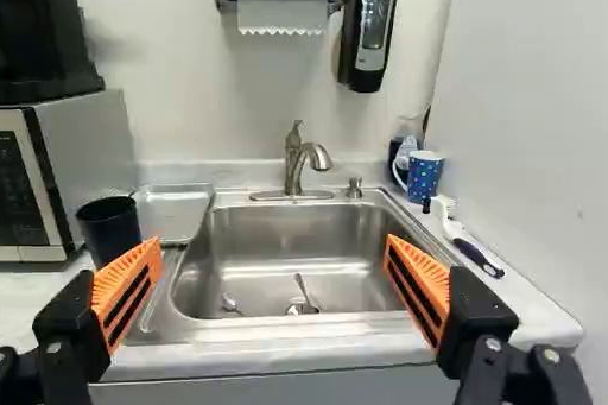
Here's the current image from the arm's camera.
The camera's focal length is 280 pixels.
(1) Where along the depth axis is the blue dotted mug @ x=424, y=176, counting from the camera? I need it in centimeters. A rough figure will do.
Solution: 81 cm
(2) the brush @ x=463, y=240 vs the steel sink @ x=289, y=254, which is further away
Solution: the steel sink
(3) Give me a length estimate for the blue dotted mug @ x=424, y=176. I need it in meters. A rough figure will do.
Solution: 0.15 m
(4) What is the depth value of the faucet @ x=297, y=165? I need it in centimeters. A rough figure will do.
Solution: 80 cm
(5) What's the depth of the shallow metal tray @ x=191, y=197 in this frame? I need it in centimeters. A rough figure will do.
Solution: 87 cm
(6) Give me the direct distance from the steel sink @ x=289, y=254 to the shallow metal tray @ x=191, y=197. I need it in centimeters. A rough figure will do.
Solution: 35 cm
